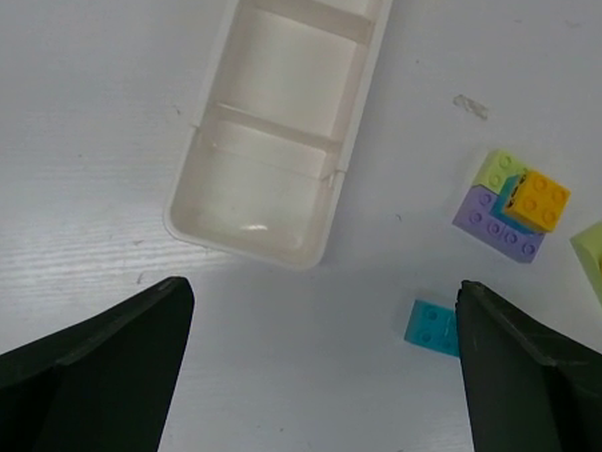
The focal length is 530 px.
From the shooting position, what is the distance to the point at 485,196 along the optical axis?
1.240 feet

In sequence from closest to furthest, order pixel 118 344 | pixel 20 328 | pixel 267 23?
pixel 118 344 → pixel 20 328 → pixel 267 23

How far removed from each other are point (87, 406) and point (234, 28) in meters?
0.296

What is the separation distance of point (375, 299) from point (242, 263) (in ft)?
0.331

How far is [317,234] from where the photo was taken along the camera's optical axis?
1.125 feet

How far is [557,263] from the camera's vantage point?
0.401m

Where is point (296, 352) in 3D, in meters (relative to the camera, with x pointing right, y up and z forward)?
(-0.002, -0.091, 0.377)

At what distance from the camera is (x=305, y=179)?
381 millimetres

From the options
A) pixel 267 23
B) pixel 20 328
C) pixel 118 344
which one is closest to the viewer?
pixel 118 344

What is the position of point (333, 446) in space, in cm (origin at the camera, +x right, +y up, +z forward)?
(2.4, -15.9, 37.6)

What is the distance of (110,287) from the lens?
14.43 inches

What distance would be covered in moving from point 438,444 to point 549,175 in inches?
8.91

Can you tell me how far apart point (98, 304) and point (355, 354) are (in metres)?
0.183

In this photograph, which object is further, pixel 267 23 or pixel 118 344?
pixel 267 23

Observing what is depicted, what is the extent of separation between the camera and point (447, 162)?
0.396m

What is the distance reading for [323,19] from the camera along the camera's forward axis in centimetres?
37.9

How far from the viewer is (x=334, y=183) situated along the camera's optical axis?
331 mm

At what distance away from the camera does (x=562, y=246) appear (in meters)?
0.403

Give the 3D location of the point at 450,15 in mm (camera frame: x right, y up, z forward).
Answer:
(117, 165, 403)

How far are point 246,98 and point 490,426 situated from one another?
314mm

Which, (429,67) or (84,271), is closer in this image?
(84,271)

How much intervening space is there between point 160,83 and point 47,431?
329 millimetres

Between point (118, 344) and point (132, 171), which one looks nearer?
point (118, 344)
